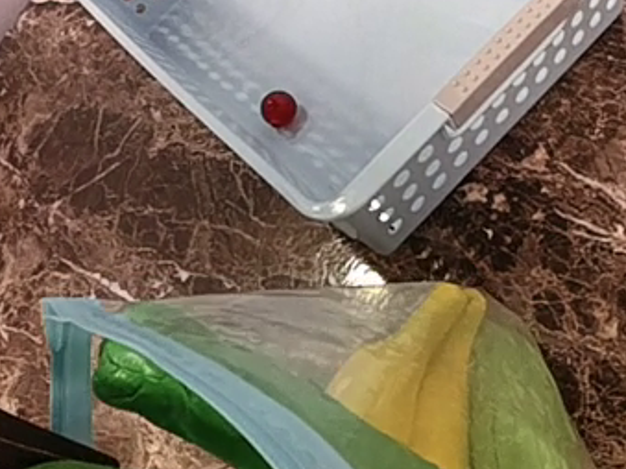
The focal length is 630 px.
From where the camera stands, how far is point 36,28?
0.532 meters

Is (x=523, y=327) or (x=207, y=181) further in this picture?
(x=207, y=181)

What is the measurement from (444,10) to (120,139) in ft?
0.751

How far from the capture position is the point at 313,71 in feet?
1.206

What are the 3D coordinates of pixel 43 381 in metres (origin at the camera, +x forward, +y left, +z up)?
(0.381, 0.178, -0.092)

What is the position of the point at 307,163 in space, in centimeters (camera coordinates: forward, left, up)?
(34.2, 0.3, 3.8)

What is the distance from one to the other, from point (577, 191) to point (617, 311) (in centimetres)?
6.1

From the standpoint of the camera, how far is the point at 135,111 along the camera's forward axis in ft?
1.398

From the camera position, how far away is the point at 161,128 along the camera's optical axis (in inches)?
16.10

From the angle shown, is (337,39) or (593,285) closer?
(593,285)

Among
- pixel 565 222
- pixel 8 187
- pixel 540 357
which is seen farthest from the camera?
pixel 8 187

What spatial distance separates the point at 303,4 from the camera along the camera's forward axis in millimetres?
390

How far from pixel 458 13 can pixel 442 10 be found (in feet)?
0.035

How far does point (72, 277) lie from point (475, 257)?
0.258 meters

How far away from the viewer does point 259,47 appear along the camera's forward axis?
1.286 ft

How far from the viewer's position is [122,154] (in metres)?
0.417

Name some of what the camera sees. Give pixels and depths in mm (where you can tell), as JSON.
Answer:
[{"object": "light-blue slotted basket", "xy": [519, 54], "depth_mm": 232}, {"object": "light-blue zipper", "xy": [270, 423]}, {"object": "yellow banana", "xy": [418, 386]}, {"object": "zip-top bag", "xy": [242, 312]}]

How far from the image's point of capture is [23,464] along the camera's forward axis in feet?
0.421
